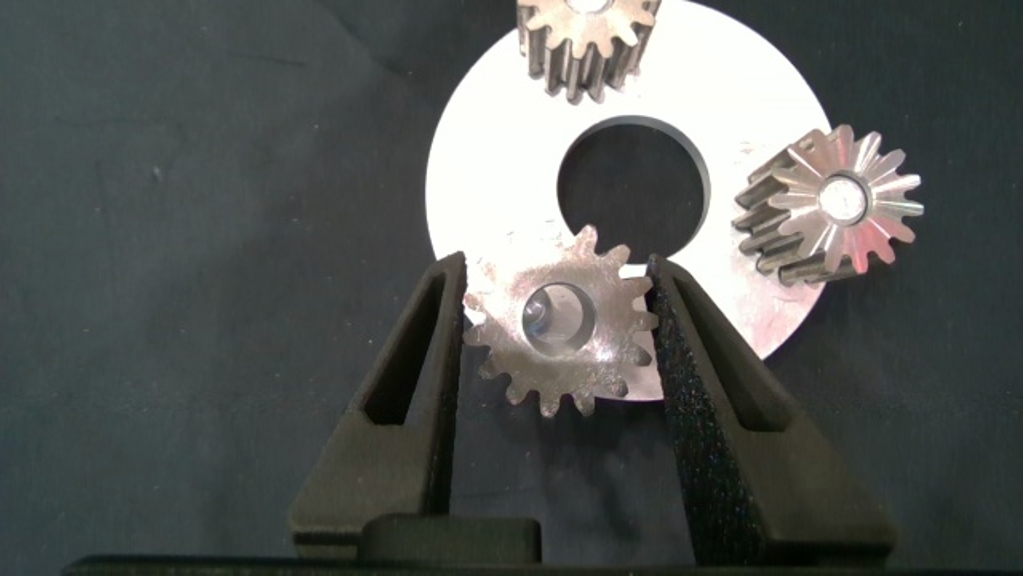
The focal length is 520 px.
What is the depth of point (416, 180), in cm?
18.6
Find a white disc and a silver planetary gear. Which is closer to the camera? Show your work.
White disc: at (720, 90), depth: about 18.2 cm
Silver planetary gear: at (549, 295), depth: about 11.0 cm
Comparison: 11.0 < 18.2
Closer to the camera: silver planetary gear
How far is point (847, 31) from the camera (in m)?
0.188
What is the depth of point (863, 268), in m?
0.144
